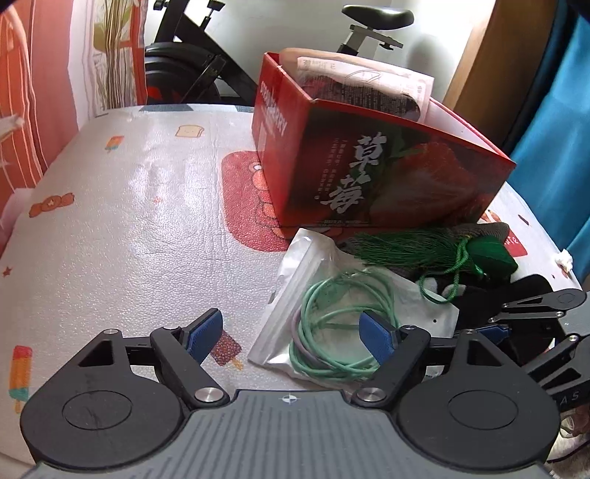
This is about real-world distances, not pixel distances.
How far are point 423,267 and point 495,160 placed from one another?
180 mm

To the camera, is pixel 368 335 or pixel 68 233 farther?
pixel 68 233

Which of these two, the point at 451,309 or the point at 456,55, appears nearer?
the point at 451,309

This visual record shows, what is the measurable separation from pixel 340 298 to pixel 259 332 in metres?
0.06

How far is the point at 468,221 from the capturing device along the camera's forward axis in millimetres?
328

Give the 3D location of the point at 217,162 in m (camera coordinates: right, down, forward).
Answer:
(-0.090, -0.105, 0.317)

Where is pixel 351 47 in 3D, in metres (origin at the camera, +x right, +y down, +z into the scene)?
(0.202, -0.672, 0.725)

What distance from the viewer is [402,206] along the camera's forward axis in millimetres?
271

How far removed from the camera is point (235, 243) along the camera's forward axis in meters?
0.24

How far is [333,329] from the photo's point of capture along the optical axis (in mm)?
178

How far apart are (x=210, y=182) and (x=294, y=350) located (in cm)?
20.3

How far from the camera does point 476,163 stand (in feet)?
0.80

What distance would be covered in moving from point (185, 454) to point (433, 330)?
19.9 centimetres

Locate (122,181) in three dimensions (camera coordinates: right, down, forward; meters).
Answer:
(-0.189, -0.075, 0.261)

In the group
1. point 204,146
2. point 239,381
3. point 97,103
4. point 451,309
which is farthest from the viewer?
point 97,103

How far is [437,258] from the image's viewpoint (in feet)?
0.70

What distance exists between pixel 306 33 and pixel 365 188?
3.421 ft

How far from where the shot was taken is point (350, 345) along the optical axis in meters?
0.18

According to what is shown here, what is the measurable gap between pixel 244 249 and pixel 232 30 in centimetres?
105.8

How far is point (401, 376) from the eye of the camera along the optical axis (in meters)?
0.06

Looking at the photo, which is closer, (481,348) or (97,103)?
(481,348)

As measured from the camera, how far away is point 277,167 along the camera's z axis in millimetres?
252

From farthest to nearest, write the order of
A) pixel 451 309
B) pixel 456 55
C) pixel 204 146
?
pixel 456 55 > pixel 204 146 > pixel 451 309
